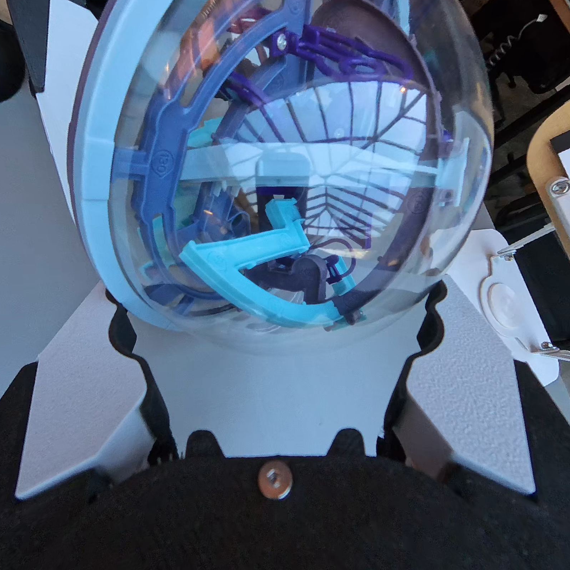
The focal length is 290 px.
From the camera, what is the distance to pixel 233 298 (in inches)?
3.59

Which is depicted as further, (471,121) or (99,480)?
(471,121)

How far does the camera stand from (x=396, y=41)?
0.268ft

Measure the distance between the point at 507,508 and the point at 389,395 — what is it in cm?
26.0

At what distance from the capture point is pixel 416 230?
0.313ft

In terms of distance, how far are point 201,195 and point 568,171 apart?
33.4cm

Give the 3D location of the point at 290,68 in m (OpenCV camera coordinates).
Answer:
(0.002, -0.060, 0.079)

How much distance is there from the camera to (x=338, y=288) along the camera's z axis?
0.331 feet

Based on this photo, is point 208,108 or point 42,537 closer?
point 42,537

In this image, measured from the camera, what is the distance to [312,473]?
5.2cm

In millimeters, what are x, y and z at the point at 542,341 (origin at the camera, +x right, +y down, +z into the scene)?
(361, 79, 411)

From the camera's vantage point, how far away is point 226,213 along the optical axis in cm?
8.9

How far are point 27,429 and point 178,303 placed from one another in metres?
0.051

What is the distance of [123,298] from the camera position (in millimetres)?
98

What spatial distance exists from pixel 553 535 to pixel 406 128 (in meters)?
0.095

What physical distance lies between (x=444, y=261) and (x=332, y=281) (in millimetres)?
42

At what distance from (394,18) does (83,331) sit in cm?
12.9

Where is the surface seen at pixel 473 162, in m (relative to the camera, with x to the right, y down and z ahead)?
(0.061, -0.040, 0.094)

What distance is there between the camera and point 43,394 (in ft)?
0.224

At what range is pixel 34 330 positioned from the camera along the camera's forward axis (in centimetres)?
19.0

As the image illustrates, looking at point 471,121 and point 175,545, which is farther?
point 471,121
